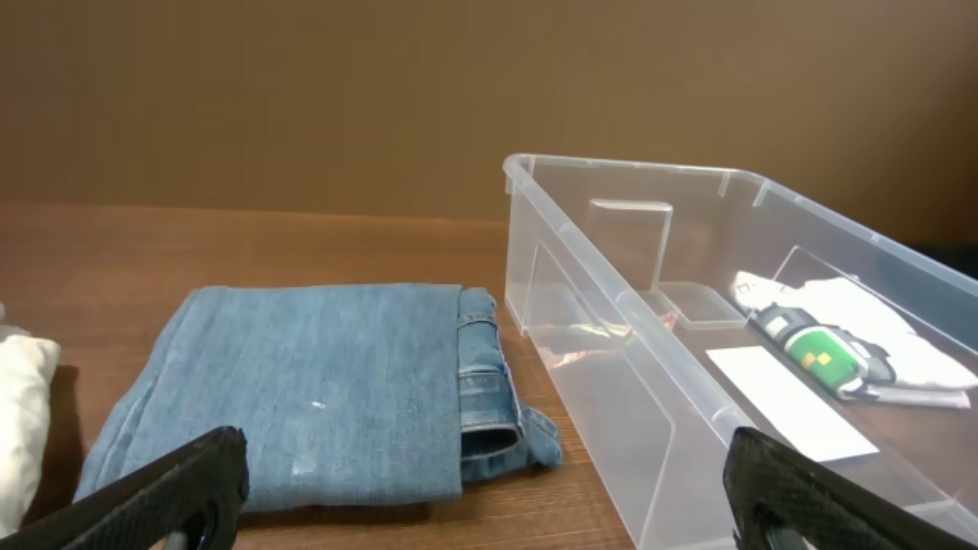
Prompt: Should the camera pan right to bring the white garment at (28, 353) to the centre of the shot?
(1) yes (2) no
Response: 2

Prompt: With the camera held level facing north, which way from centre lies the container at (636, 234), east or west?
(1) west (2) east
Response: 2

